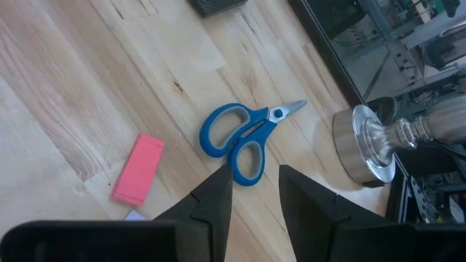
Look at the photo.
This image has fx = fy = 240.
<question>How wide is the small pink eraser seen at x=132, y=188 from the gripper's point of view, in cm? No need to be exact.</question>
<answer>2cm</answer>
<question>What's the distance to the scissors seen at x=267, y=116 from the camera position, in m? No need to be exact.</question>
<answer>0.26m</answer>
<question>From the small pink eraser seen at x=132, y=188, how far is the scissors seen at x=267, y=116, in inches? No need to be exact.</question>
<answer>6in</answer>
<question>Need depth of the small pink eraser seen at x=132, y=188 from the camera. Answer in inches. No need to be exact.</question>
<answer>6in</answer>
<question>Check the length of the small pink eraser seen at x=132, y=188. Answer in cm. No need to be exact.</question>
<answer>5cm</answer>
